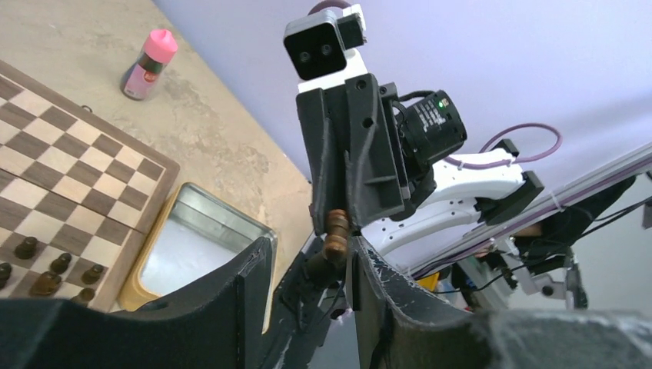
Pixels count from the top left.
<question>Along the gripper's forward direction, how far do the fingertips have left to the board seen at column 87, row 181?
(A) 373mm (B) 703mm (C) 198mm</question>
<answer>C</answer>
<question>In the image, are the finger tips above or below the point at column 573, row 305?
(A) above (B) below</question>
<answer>A</answer>
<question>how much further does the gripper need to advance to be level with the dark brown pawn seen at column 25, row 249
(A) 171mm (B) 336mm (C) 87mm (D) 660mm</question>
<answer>C</answer>
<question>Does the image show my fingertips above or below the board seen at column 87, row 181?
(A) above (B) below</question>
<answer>B</answer>
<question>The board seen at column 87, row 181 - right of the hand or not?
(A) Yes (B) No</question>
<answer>B</answer>
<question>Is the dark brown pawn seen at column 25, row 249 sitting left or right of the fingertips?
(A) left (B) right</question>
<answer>A</answer>
